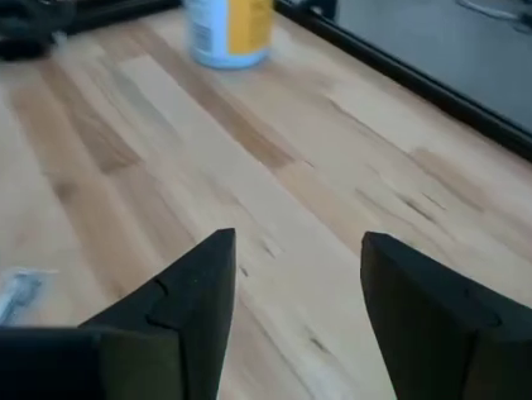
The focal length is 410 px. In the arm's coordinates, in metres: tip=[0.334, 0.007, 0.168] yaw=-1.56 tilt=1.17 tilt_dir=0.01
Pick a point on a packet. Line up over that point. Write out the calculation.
Packet: pixel (12, 298)
Spot straight below the gripper: below the image
Error right in the image ≈ -0.185 m
Error up in the image ≈ 0.084 m
Image right, in the arm's axes = (cos(yaw), sin(yaw)) = (cos(-1.56), sin(-1.56)) = (0.011, -1.000)
Image up, in the arm's axes = (-sin(yaw), cos(yaw)) = (1.000, 0.011)
Move = error right × image right + error up × image up = -0.185 × (0.011, -1.000) + 0.084 × (1.000, 0.011) = (0.082, 0.186) m
Target = tip + move = (0.334, 0.007) + (0.082, 0.186) = (0.416, 0.193) m
Length of the move = √(0.082² + 0.186²) = 0.203 m
Lined up already (within 0.02 m)? 0.203 ≥ 0.02, so no
